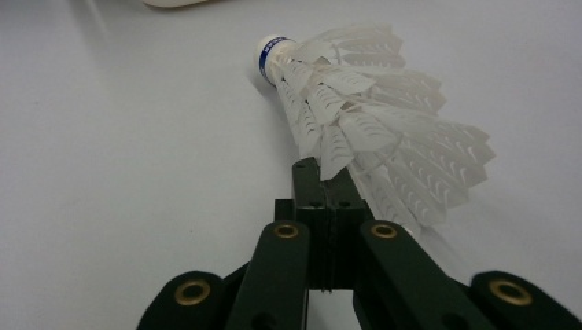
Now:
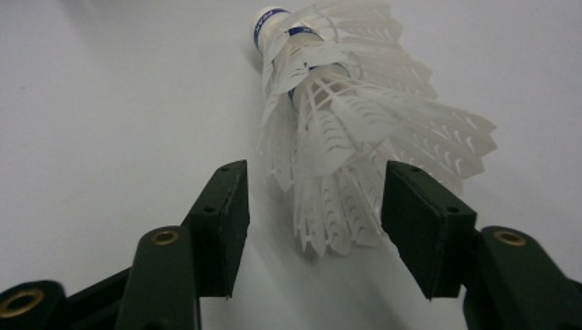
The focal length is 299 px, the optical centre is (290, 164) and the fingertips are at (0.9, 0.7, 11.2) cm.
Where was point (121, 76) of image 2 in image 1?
[128, 95]
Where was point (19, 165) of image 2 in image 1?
[24, 173]
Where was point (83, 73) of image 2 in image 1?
[92, 91]
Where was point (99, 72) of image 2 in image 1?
[108, 91]
